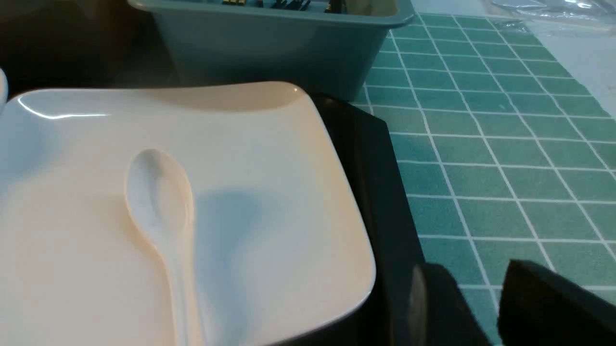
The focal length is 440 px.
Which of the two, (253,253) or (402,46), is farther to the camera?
(402,46)

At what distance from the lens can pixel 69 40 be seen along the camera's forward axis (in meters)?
0.364

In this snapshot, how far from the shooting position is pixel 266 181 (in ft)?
1.031

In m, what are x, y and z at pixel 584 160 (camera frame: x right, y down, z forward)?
(0.235, -0.018, 0.385)

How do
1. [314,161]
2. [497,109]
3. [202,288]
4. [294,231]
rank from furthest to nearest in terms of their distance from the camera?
[497,109] > [314,161] > [294,231] > [202,288]

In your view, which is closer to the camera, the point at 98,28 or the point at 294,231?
the point at 294,231

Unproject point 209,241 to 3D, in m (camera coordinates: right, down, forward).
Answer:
(-0.067, 0.038, 0.271)

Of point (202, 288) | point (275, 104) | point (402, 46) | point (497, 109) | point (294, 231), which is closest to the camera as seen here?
point (202, 288)

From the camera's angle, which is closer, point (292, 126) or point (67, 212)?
point (67, 212)

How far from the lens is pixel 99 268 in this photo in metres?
0.250

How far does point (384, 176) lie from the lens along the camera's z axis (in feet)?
0.999

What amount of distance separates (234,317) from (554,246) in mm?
223

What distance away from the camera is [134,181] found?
30.3 centimetres

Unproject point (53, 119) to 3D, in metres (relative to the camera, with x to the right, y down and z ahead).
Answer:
(-0.200, -0.046, 0.333)

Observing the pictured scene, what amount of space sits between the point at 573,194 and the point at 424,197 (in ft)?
0.409

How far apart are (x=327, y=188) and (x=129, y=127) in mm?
167

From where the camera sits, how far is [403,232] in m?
0.268

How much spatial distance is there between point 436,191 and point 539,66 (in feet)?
0.928

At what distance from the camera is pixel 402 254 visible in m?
0.254

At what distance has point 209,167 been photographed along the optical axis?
0.320 m

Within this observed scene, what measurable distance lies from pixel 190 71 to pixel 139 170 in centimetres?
12.1

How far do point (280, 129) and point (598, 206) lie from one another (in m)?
0.257

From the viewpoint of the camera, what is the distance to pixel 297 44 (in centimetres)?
36.2
